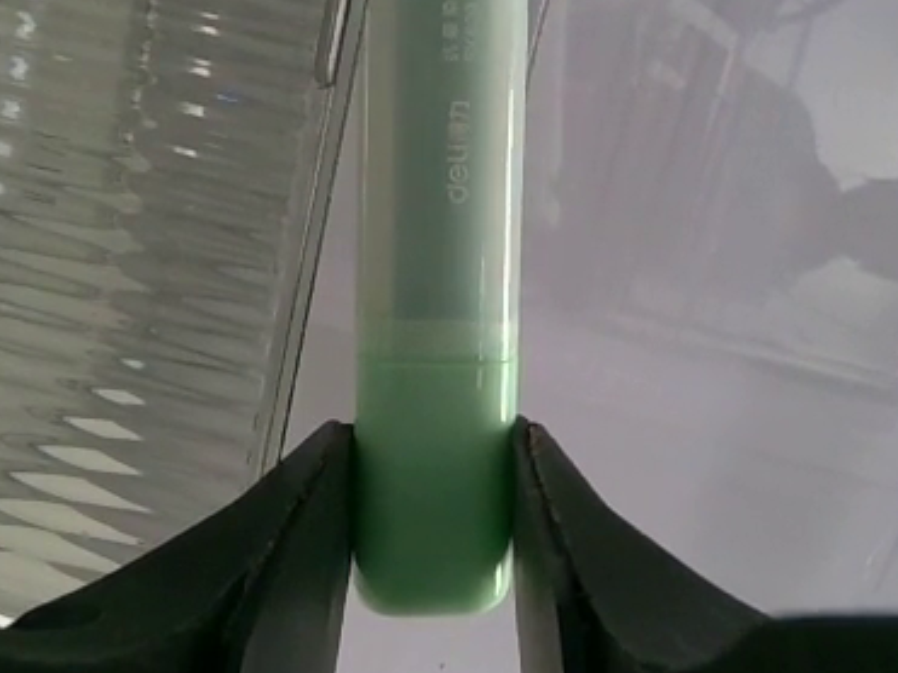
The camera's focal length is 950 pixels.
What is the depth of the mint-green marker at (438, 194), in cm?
13.7
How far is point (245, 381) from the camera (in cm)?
12.4
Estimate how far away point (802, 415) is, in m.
0.28
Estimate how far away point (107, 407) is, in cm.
12.6
